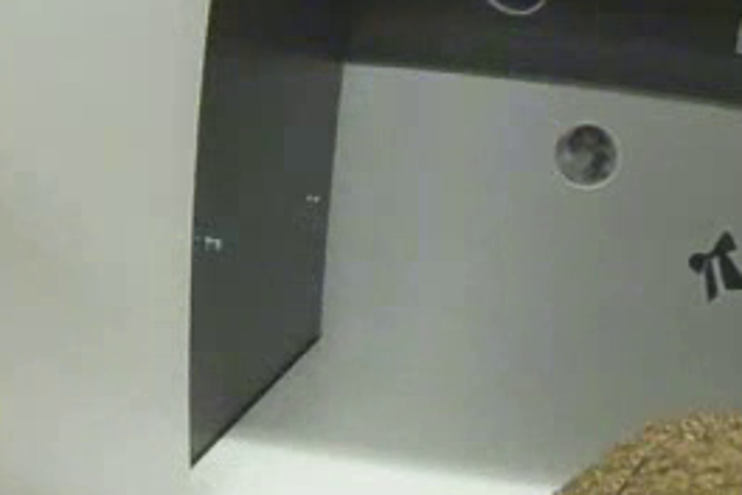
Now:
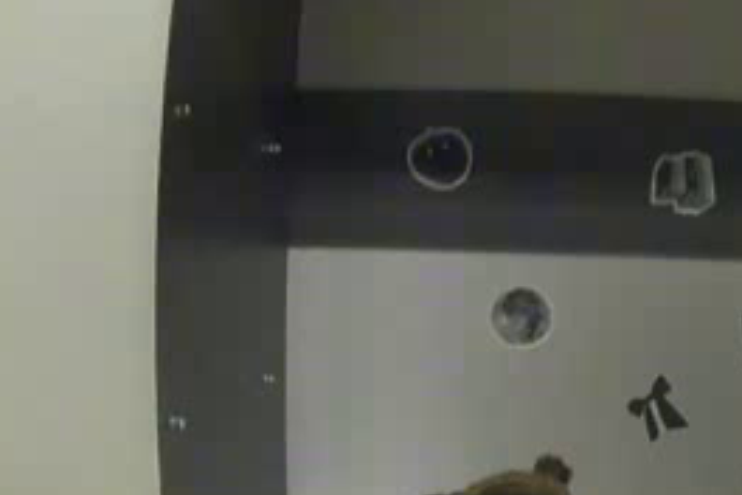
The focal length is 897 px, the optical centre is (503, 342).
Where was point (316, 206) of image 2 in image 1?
[377, 22]
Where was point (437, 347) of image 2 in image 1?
[494, 179]
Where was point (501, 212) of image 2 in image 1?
[576, 44]
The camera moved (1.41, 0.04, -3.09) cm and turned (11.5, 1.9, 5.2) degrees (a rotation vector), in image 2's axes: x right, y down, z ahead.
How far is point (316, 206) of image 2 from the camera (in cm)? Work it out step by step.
Match in image 1: (377, 22)
Lens distortion: too large to triangulate
Depth by eye ~ 56.4 cm
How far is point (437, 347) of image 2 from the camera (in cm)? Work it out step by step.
Match in image 1: (494, 179)
Lens distortion: too large to triangulate
Depth by eye ~ 57.9 cm
